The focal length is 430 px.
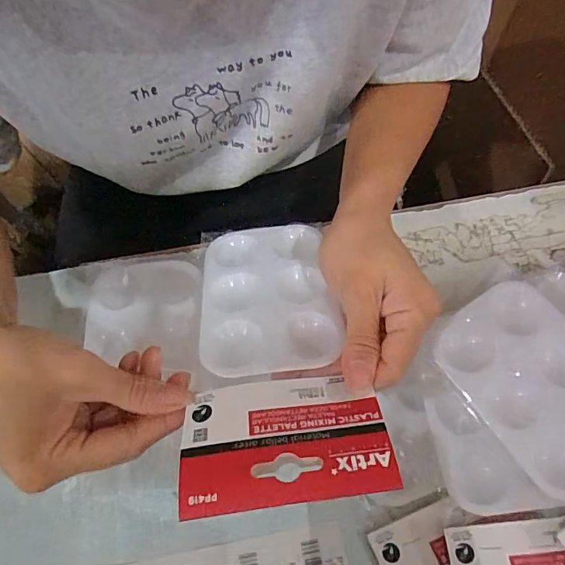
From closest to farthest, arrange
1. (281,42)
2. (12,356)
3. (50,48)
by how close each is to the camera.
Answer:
(12,356), (50,48), (281,42)

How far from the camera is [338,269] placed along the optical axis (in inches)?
9.50

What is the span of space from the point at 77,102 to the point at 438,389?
0.943 feet

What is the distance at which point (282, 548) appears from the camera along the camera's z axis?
279 mm

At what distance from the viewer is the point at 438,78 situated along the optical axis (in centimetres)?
32.6

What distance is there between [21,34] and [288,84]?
15.4 cm

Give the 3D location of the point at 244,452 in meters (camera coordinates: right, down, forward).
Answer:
(-0.018, 0.081, 0.205)

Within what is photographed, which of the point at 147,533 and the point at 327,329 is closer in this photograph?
the point at 327,329

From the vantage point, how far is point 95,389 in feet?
0.704

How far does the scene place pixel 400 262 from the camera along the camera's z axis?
234 millimetres

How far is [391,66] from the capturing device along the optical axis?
320 millimetres

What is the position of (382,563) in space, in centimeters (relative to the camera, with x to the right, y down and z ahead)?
(6.2, 17.6, 27.1)

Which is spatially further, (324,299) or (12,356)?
(324,299)

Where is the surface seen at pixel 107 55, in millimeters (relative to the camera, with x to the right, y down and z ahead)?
(-104, -134, 257)

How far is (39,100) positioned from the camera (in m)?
0.257

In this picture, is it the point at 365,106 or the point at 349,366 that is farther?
the point at 365,106

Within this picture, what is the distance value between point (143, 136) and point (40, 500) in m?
0.255

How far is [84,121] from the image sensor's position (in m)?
0.275

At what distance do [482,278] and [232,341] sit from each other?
228 millimetres

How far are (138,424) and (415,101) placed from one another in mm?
281

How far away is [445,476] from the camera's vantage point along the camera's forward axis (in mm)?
273

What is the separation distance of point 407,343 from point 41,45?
0.824ft

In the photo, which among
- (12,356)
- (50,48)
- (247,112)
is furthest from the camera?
(247,112)
